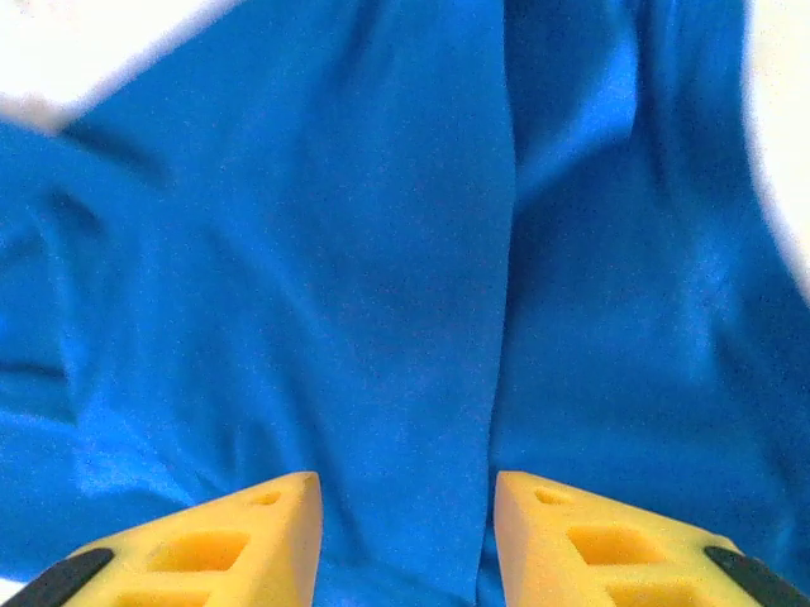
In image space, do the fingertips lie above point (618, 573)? yes
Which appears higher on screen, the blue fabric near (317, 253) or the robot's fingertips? the blue fabric near (317, 253)
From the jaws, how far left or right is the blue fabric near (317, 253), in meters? 0.032 m to the left
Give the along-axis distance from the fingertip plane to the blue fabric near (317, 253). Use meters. 0.102 m
